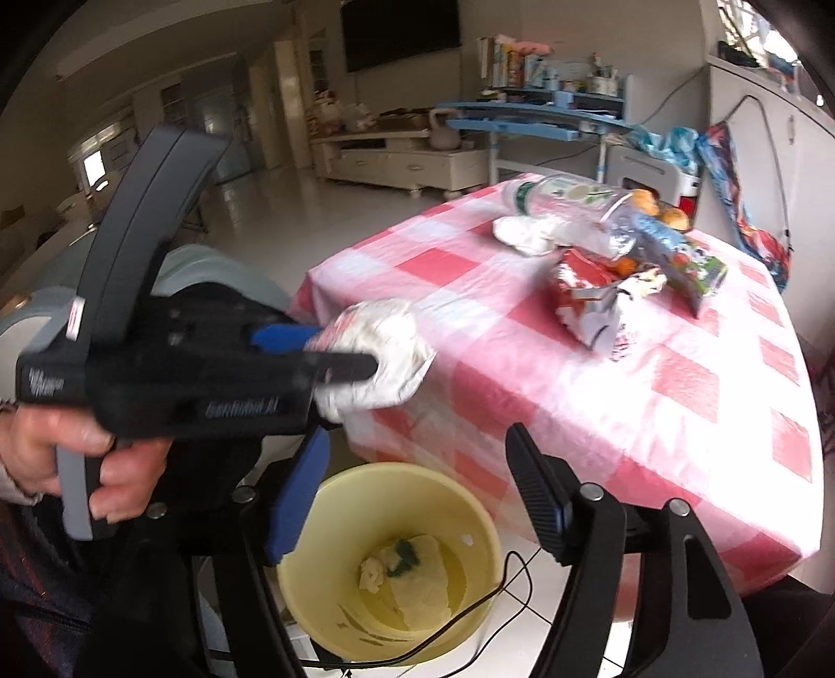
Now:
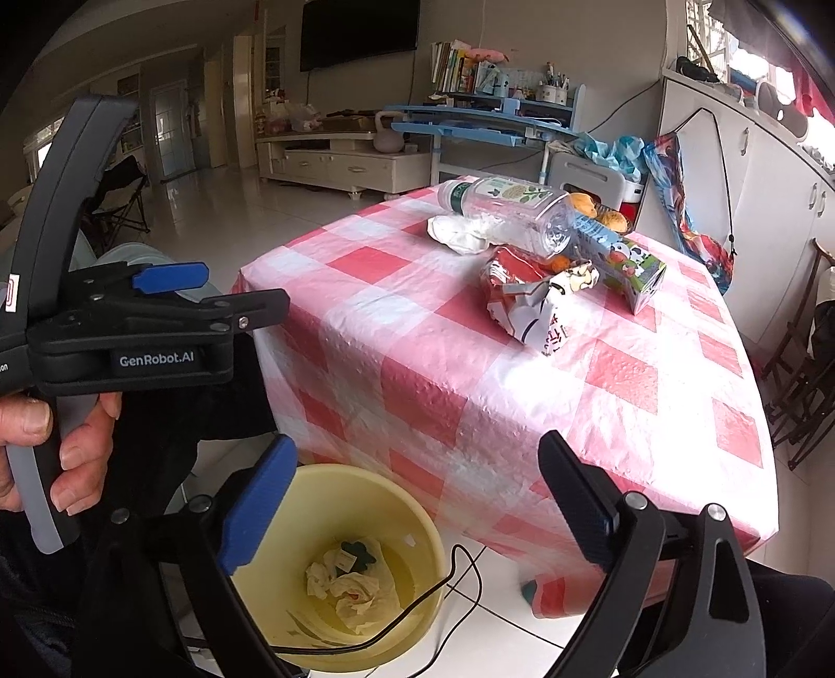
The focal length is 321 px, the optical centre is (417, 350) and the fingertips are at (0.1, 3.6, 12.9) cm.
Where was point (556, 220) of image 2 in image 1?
[620, 221]
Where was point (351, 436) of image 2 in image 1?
[417, 436]
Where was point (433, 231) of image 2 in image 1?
[499, 232]
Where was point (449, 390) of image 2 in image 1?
[520, 395]
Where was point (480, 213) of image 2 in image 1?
[545, 214]
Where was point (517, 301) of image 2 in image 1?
[587, 307]
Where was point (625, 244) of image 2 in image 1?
[688, 246]
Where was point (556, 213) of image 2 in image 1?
[621, 214]
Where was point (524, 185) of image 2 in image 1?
[587, 185]
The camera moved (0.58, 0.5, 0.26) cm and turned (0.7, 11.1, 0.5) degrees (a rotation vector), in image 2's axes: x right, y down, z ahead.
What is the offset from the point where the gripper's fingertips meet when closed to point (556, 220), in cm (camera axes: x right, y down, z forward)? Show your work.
Same point in image 1: (620, 221)
Lens distortion: too large to triangulate
Estimated depth ~ 23.8 cm
Right of the camera ~ 11.8 cm
Down from the camera ~ -11.0 cm
Offset = (right, down, depth) - fingertips = (11.8, -11.0, 23.8) - (0.1, 3.6, 12.9) = (11.7, -14.6, 10.9) cm
Between the fingers? no
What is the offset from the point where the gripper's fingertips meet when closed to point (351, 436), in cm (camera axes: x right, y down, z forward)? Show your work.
Same point in image 1: (417, 436)
Lens distortion: small
Corrected for the turn = (417, 436) rotated by (-0.7, -11.1, -0.5) degrees = (355, 442)
Shift in y = 442 - 436 = 6 px, too small to triangulate
Estimated depth ~ 30.4 cm
Right of the camera ~ -6.5 cm
Down from the camera ~ 8.4 cm
Offset = (right, down, depth) - fingertips = (-6.5, 8.4, 30.4) - (0.1, 3.6, 12.9) = (-6.6, 4.8, 17.5) cm
Between the fingers? no
